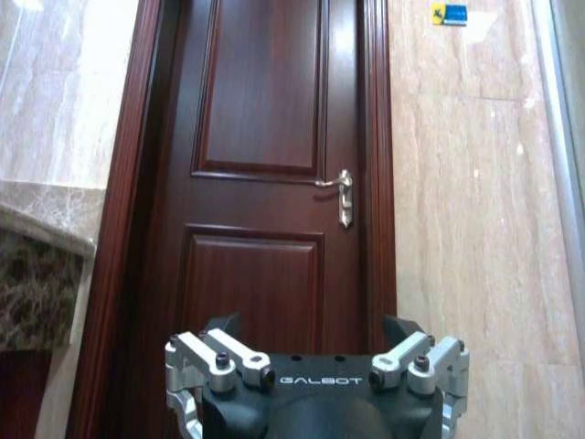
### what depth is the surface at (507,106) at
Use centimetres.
95.5 centimetres

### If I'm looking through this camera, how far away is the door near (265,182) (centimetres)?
99.4 centimetres

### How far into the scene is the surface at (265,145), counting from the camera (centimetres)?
102.2 centimetres

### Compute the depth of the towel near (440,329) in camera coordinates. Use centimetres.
I can't find the towel in this picture.

